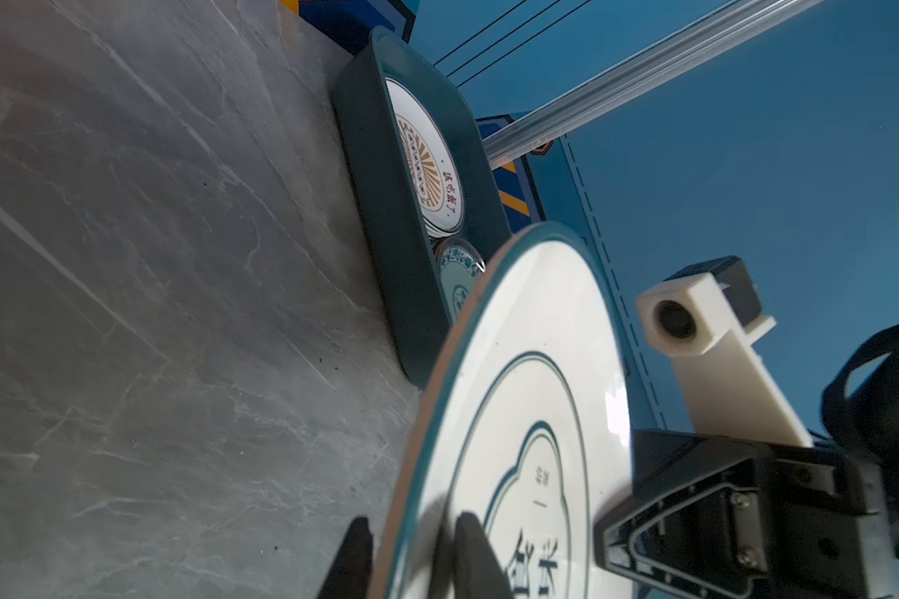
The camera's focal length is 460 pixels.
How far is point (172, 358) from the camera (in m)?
0.25
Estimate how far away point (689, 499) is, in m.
0.19
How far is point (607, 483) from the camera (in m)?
0.19
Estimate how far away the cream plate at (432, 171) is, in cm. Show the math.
Real size: about 17.1 cm
Edge pixels: (410, 93), (450, 234)
Apparent size = sqrt((450 - 410)^2 + (234 - 93)^2) = 147 px
Distance = focal length * real size / apparent size = 460 * 17.1 / 147 = 53.5 cm
